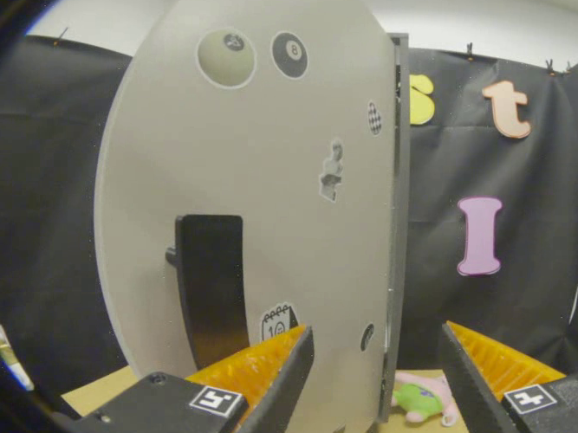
What's the camera depth reading for the plush toy at <425, 400> (inches)? 18.8 in
Which one is deeper in the image, the spot at <502, 191> or the spot at <403, 403>? the spot at <502, 191>
Depth to the spot at <523, 212>, please. In inches, please. 27.1 in
From where this photo was taken, how far away is the spot at <462, 42> (inches)? 33.1 in
I'm wondering how far the plush toy at <425, 400> is from the spot at <462, 42>. In inches, please. 59.0 in
distance from the spot at <422, 190> to the spot at <502, 191> (inches)? 10.8 in
How far from the camera would you say the spot at <422, 190> is (inches)? 33.3 in
What's the distance from my viewpoint to the spot at <438, 235> (inches)? 32.1 in
